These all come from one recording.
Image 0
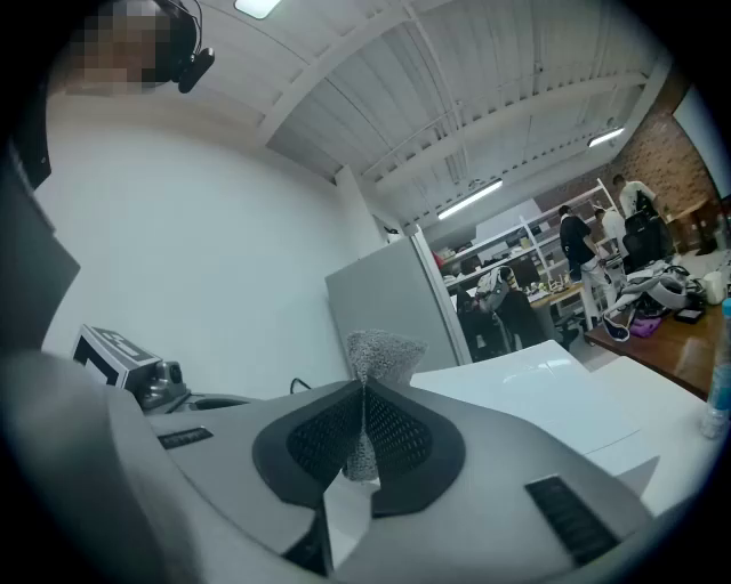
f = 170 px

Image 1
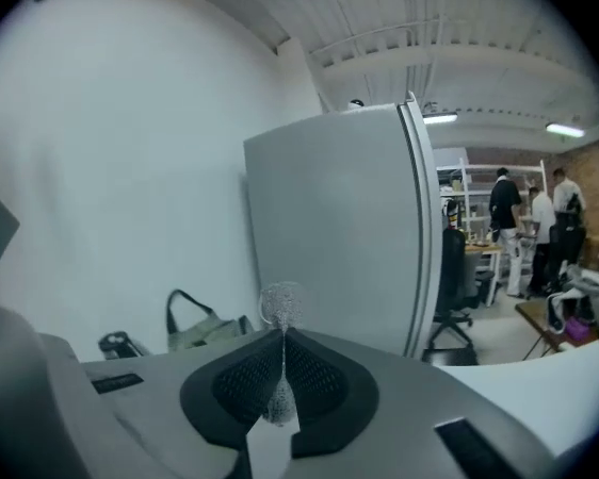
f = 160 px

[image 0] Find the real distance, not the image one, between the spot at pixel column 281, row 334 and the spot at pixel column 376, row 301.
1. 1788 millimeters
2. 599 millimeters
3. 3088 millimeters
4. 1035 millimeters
2. 599 millimeters
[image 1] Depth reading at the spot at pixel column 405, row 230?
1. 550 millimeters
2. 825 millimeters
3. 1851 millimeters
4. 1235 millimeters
1. 550 millimeters
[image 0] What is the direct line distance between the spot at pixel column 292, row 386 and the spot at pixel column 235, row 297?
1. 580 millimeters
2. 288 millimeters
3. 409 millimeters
1. 580 millimeters
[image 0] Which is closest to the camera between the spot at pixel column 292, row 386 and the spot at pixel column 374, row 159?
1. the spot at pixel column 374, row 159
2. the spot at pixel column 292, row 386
2. the spot at pixel column 292, row 386
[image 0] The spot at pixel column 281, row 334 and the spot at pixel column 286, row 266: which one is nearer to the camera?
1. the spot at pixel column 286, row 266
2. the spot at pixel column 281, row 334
2. the spot at pixel column 281, row 334
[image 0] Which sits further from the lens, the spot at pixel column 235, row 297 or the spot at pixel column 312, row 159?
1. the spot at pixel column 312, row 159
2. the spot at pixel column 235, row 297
1. the spot at pixel column 312, row 159
